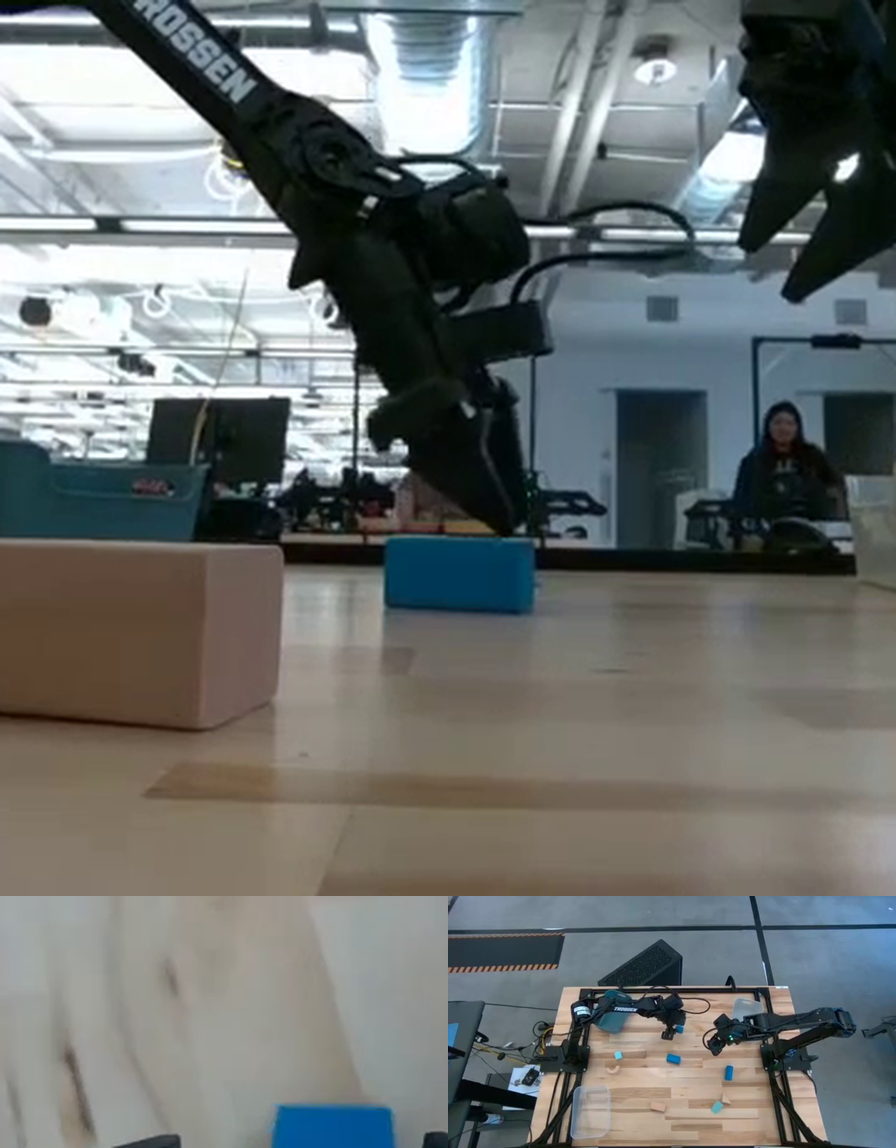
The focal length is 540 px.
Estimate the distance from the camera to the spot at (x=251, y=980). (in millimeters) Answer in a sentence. Seen from the camera, the spot at (x=251, y=980) lies at a depth of 157 mm.
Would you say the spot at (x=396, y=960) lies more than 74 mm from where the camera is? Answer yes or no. yes
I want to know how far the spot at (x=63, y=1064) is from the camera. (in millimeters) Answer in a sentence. The camera is separated from the spot at (x=63, y=1064) by 163 mm.
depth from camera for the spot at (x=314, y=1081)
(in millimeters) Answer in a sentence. Seen from the camera, the spot at (x=314, y=1081) lies at a depth of 145 mm.
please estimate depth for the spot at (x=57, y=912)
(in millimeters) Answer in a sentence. From the viewpoint of this photo, the spot at (x=57, y=912) is 178 mm away.
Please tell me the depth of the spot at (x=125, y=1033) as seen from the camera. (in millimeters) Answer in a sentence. The z-distance from the camera to the spot at (x=125, y=1033) is 161 mm.
